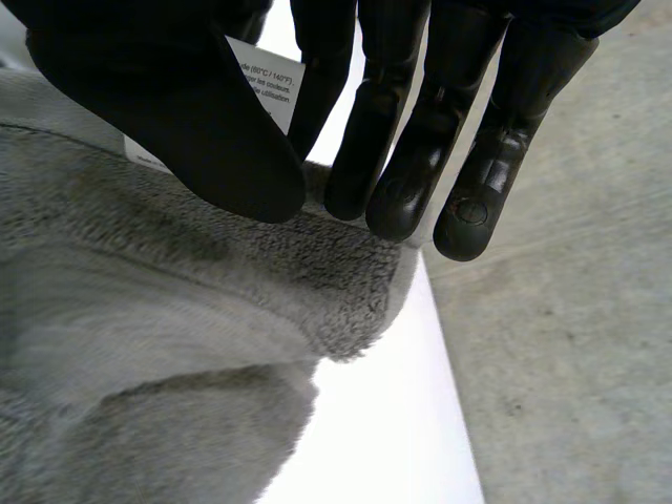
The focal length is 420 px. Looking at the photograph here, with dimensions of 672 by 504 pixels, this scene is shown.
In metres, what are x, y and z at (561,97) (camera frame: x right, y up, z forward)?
(0.342, 0.227, 0.614)

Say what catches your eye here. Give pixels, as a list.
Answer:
- white label (268,80)

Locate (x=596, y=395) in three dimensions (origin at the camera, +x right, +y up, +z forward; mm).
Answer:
(334, -185, 516)

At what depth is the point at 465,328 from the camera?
0.621m

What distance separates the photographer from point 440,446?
50.1cm

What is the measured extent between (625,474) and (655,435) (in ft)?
0.192

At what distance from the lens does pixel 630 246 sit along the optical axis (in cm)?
52.9

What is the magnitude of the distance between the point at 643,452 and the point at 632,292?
0.616 ft

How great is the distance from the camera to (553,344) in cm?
55.3

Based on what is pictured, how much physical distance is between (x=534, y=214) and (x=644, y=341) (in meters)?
0.210

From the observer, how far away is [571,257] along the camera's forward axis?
1.850 ft

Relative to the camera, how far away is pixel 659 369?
1.603 feet

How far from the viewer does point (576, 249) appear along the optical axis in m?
0.562

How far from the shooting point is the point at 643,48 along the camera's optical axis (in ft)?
1.864

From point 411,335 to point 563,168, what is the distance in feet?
1.079
